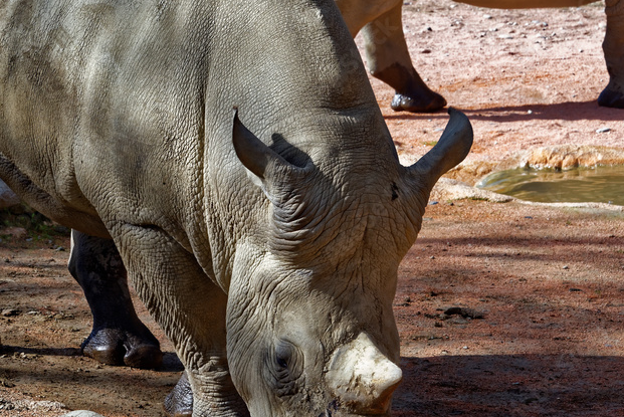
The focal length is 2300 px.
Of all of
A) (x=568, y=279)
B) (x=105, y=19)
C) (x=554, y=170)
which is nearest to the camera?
(x=105, y=19)

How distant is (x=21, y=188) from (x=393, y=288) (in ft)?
10.5

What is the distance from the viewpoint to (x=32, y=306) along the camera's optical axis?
13076 millimetres

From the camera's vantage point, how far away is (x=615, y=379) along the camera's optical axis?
10.7 m

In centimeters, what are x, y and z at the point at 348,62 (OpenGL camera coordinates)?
(12, 50, -786)

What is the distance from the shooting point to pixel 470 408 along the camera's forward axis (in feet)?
33.3

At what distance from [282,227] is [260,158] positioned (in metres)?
0.24

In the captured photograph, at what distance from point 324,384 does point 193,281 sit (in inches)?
67.5

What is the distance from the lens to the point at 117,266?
11458mm

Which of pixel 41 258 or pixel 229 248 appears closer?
pixel 229 248

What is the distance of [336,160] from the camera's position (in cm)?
736

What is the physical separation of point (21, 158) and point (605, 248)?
6224mm

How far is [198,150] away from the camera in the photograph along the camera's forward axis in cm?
810

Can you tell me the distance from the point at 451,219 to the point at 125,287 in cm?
585

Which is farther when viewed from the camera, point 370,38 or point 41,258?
point 370,38

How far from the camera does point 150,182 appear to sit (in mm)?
8406

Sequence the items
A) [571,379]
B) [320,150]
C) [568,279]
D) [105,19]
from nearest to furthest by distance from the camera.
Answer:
[320,150], [105,19], [571,379], [568,279]

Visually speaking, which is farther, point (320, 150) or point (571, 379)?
point (571, 379)

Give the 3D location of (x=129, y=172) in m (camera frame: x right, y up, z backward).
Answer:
(-0.68, 0.13, -8.52)

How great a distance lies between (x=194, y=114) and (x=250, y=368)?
100 centimetres

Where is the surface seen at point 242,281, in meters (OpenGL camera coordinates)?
(-0.23, -0.24, -7.66)

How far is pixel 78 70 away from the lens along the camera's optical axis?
29.1ft

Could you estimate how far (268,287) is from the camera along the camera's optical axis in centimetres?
744
